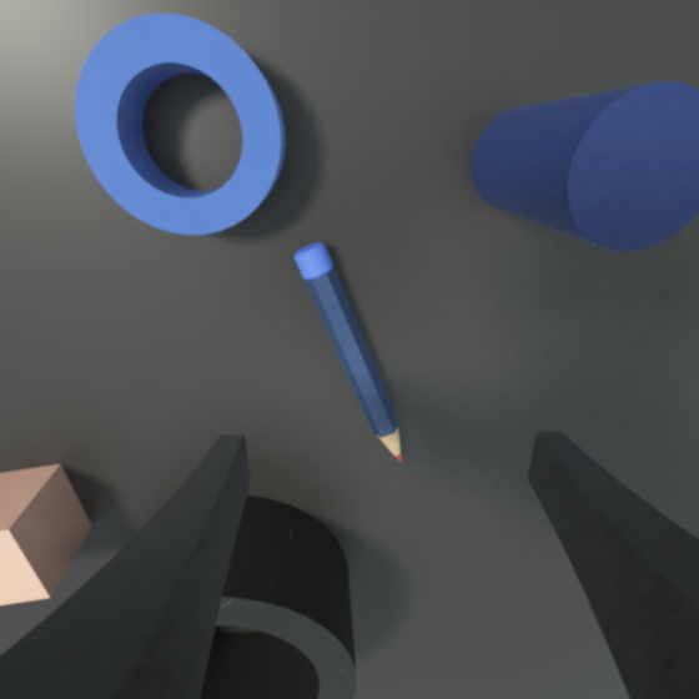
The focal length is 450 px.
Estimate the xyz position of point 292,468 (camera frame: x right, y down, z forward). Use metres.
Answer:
(-0.024, 0.050, 0.190)

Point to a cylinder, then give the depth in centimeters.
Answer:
[597,164], 8.8 centimeters

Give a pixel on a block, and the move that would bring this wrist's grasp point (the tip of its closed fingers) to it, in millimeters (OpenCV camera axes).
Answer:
(38, 532), offset (-122, 42, 60)

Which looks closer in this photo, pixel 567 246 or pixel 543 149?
pixel 543 149

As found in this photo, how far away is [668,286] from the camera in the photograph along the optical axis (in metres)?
0.167

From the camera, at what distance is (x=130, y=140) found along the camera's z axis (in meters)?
0.125

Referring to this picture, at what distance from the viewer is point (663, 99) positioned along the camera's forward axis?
3.29 inches

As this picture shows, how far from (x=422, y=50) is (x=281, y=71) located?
41 millimetres

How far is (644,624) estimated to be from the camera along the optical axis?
0.064 m

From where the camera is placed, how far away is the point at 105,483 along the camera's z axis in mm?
186

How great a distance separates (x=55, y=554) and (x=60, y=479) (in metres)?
0.027

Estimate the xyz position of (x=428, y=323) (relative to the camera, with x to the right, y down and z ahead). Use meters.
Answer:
(0.029, -0.009, 0.166)

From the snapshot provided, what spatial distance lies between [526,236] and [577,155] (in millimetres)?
71

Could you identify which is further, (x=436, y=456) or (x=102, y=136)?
(x=436, y=456)

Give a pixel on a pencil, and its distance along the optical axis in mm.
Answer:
(348,342), 156 mm

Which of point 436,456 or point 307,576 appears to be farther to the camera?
point 436,456

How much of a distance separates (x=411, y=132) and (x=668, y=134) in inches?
2.85

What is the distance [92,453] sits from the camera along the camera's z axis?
18.0 centimetres

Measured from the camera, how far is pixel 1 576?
0.158 m

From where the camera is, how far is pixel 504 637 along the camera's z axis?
24.6 cm
